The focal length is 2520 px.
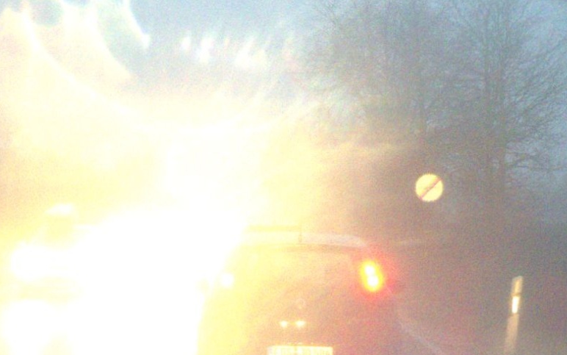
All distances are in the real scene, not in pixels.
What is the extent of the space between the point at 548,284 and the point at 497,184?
2316cm

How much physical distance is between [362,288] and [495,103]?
33273mm

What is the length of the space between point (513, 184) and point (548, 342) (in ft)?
76.1

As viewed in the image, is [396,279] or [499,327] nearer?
[396,279]

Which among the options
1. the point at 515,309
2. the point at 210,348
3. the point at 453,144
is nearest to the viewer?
the point at 210,348

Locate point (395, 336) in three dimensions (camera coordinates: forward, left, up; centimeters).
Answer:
(1923, -86, -121)

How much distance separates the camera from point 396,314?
19.1 m

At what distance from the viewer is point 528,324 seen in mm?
29064

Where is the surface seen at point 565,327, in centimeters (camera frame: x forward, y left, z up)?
(2915, -327, -173)

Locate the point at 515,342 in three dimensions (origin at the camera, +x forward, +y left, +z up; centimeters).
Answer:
(2908, -268, -190)

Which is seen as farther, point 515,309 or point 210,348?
point 515,309

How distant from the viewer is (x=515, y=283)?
2910 cm

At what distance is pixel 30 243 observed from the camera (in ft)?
165

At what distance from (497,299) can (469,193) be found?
23.3m

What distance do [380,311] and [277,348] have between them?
84 centimetres

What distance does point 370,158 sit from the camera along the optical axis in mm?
52246

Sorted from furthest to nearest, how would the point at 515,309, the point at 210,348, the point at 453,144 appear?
the point at 453,144 > the point at 515,309 > the point at 210,348

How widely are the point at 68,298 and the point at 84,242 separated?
3.81 ft

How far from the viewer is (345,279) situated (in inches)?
760

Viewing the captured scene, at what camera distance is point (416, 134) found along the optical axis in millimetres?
52301

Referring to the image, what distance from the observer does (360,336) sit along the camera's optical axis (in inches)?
753

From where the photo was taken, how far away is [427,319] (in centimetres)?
1915

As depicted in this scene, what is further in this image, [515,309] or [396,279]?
[515,309]
